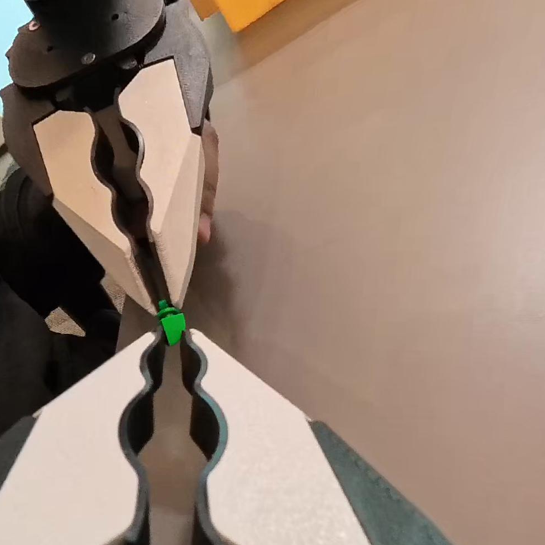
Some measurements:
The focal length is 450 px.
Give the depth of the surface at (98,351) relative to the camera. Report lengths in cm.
about 31.0 cm
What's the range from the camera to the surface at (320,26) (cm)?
about 38.8 cm
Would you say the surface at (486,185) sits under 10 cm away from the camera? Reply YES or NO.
NO
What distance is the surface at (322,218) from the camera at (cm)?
about 24.6 cm
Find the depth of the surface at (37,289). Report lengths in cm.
about 34.3 cm
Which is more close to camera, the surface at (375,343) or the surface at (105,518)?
the surface at (105,518)
